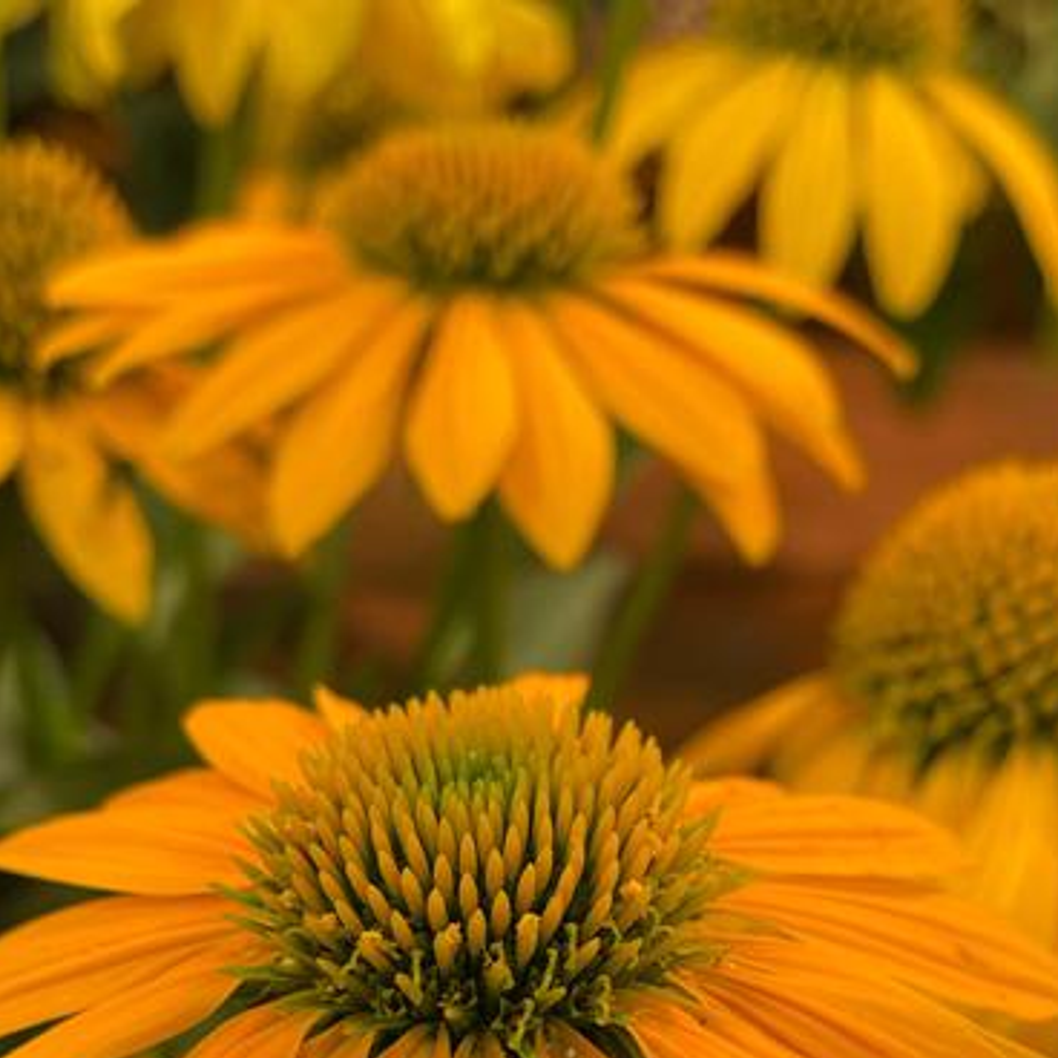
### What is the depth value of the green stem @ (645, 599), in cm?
33

